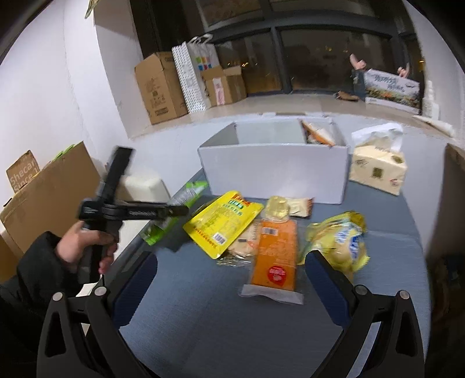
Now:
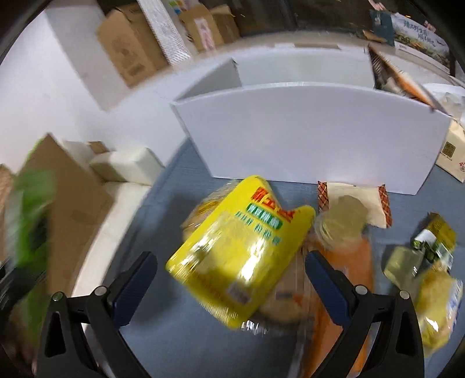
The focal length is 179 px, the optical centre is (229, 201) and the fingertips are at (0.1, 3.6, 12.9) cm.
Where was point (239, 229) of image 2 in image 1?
[223, 210]
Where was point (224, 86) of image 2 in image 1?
[227, 142]
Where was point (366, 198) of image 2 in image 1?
[295, 202]
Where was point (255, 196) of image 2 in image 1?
[233, 197]
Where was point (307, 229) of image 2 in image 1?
[258, 212]
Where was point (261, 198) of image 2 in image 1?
[236, 197]
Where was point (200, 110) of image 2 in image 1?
[212, 154]
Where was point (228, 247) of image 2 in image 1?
[216, 218]
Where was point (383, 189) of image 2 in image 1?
[312, 199]
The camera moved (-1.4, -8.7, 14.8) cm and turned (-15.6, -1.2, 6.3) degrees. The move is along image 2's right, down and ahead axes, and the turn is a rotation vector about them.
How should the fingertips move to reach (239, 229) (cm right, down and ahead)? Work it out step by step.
Match in image 1: (223, 210)
Lens distortion: small
With the camera's turn undone = (223, 210) rotated by (15.6, 1.2, -6.3) degrees = (225, 161)
Parallax in y = 161 − 229 = -68 px
Pixels from centre = 161 − 201 = -40 px
Depth = (focal length × move down − pixels from centre × move ahead) ÷ parallax = (179 × (-8.7) − (-40) × 14.8) ÷ (-68) = (-1557.3 − (-592)) ÷ (-68) = -965.3 ÷ (-68) = 14.2 cm
Right of the camera = (x − centre x) × depth ÷ focal length = (239 − 229) × 14.2 ÷ 179 = 0.8 cm
Down from the camera = (y − centre y) × depth ÷ focal length = (229 − 201) × 14.2 ÷ 179 = 2.2 cm
From the fingertips = (right, down, depth) − fingertips = (0.8, 2.2, 14.2) − (0.1, 3.6, 12.9) = (0.7, -1.4, 1.3) cm
Would the fingertips close on that exact spot? no
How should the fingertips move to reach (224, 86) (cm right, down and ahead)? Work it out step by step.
Match in image 1: (227, 142)
Lens distortion: too large to triangulate
Depth ≈ 24.8 cm
Right of the camera ≈ -0.8 cm
Down from the camera ≈ -18.7 cm
From the fingertips = (right, down, depth) − fingertips = (-0.8, -18.7, 24.8) − (0.1, 3.6, 12.9) = (-0.9, -22.3, 11.9) cm
Would the fingertips close on that exact spot? no
